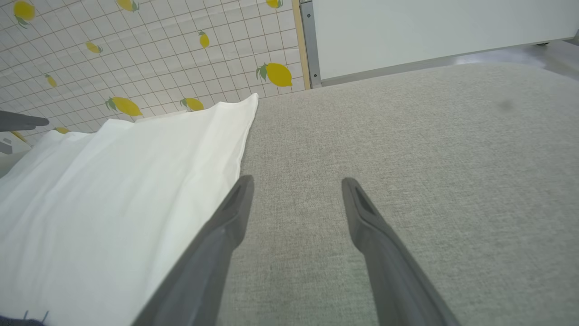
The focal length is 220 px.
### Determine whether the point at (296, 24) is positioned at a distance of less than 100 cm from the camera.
Yes

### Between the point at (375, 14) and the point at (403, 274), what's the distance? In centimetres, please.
91.8 cm

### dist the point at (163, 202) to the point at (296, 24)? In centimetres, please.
61.9 cm

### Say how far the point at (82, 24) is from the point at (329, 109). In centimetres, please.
80.5 cm

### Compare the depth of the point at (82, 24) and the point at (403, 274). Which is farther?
The point at (82, 24)

